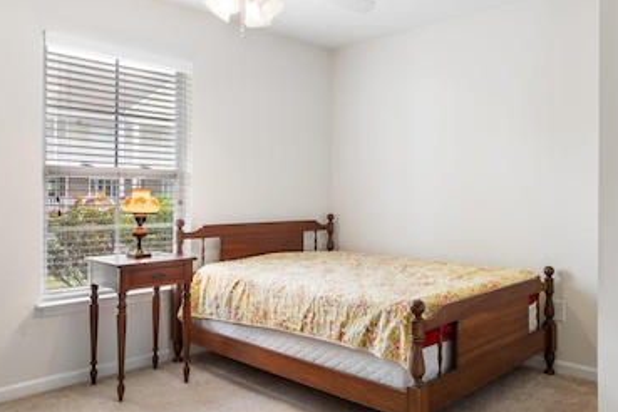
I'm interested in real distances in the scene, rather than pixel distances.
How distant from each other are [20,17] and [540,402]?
3.84 meters

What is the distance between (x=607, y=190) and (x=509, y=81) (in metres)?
1.93

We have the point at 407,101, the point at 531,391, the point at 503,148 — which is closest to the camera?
the point at 531,391

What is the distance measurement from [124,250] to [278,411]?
5.50 ft

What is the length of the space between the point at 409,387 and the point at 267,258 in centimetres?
202

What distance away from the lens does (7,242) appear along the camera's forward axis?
136 inches

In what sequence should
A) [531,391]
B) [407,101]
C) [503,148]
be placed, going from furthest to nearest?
[407,101], [503,148], [531,391]

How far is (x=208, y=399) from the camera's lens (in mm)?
3289

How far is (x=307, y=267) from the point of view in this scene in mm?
3759

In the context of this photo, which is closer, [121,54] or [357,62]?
[121,54]

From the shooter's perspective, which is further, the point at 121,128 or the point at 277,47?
the point at 277,47

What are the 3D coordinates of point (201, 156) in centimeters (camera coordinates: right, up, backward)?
(-79, 39, -422)

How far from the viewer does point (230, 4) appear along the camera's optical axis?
8.52 feet

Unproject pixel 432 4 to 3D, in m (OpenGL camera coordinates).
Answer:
(0.91, 1.48, -3.72)

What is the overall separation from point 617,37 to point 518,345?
6.32ft

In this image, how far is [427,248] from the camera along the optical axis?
13.9 feet

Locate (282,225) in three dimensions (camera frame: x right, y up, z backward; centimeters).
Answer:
(-20, -16, -464)

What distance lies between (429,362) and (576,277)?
4.82 feet

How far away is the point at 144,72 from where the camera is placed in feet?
13.2

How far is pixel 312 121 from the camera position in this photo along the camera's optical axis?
495 centimetres

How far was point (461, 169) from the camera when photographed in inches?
157

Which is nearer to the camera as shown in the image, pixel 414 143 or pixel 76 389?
pixel 76 389

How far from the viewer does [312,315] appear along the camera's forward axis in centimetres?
291
